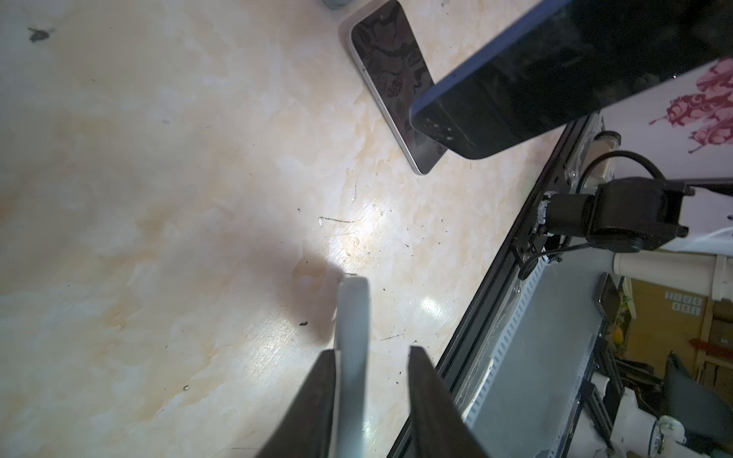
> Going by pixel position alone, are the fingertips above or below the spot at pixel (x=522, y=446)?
above
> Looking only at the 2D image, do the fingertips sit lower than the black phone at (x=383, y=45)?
yes
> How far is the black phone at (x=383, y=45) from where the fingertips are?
245 mm
